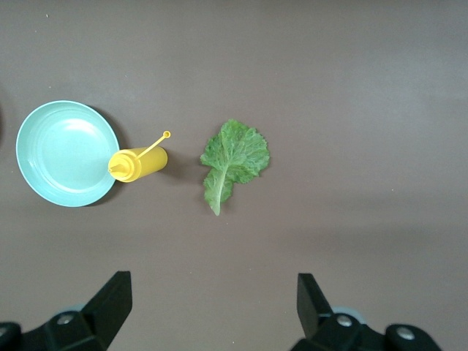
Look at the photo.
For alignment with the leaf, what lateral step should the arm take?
0.6 inches right

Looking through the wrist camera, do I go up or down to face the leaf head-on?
up

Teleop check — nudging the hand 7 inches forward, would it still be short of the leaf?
yes

